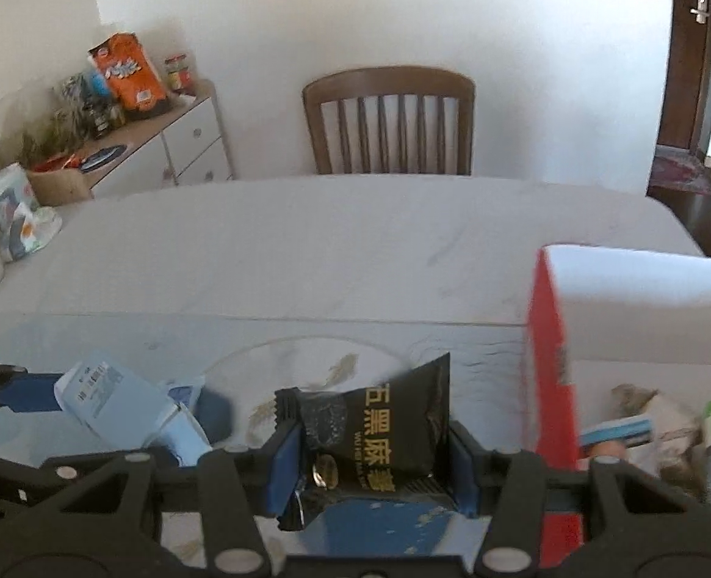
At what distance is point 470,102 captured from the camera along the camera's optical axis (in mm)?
1039

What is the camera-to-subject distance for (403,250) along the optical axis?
48.3cm

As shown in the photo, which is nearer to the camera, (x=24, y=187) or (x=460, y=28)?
(x=24, y=187)

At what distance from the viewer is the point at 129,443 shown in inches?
5.77

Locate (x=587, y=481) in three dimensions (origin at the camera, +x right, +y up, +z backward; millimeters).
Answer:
(45, -37, -75)

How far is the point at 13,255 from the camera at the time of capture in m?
0.614

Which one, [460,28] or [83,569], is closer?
[83,569]

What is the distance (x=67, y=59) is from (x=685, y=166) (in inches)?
122.68

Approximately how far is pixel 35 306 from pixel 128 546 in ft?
1.981

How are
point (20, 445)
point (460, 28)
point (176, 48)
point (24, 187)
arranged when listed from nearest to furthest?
1. point (20, 445)
2. point (24, 187)
3. point (460, 28)
4. point (176, 48)

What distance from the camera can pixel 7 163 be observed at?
0.751m

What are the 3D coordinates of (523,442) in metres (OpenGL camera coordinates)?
(0.118, -0.106, -0.290)

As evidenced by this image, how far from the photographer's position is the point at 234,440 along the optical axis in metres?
0.322

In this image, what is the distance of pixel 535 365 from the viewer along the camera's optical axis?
11.28 inches

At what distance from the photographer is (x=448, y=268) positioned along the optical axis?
0.452 metres

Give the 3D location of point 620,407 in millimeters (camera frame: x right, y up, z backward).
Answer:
(187, -80, -272)

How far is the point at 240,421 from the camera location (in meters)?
0.335

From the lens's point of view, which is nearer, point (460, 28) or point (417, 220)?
point (417, 220)

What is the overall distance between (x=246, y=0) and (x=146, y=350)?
103.3 centimetres

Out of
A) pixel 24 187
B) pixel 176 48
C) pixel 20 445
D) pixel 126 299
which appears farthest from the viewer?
pixel 176 48

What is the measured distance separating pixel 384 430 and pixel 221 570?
0.074 meters

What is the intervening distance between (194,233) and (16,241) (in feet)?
1.198

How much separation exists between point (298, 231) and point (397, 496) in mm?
449
